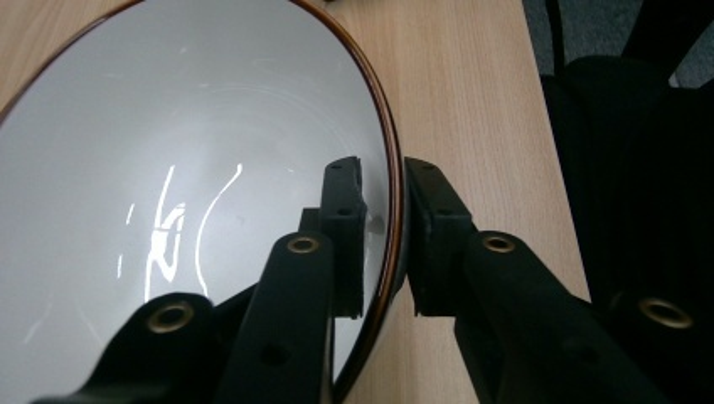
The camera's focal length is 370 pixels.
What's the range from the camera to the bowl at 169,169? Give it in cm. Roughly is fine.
About 18 centimetres from the camera.

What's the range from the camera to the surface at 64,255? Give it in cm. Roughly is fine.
About 16 centimetres from the camera.

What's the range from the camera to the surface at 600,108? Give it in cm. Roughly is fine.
About 28 centimetres from the camera.

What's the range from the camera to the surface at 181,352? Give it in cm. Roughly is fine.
About 5 centimetres from the camera.

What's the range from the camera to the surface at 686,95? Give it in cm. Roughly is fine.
About 27 centimetres from the camera.

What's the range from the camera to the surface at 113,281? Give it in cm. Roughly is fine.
About 17 centimetres from the camera.

